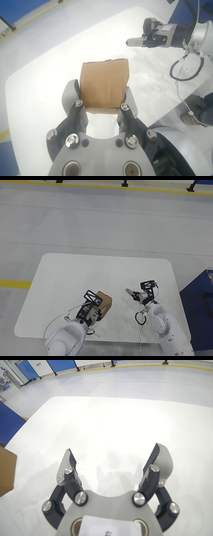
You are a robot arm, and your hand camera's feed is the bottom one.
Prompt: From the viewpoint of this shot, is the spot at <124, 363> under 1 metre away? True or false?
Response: False.

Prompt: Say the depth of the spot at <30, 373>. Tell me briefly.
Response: 3.50 metres or so.

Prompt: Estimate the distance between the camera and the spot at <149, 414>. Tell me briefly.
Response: It's roughly 0.31 metres from the lens.

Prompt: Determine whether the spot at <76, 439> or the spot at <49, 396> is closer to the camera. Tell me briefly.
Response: The spot at <76, 439> is closer to the camera.

